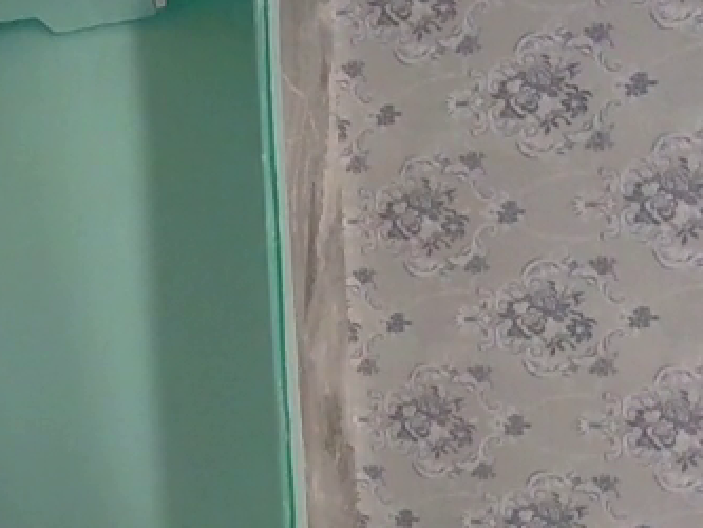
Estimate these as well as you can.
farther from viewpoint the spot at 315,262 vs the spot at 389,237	The spot at 389,237
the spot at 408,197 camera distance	467 mm
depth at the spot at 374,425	478 mm
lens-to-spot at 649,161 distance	427 mm
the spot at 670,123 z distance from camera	423 mm
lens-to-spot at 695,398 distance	424 mm
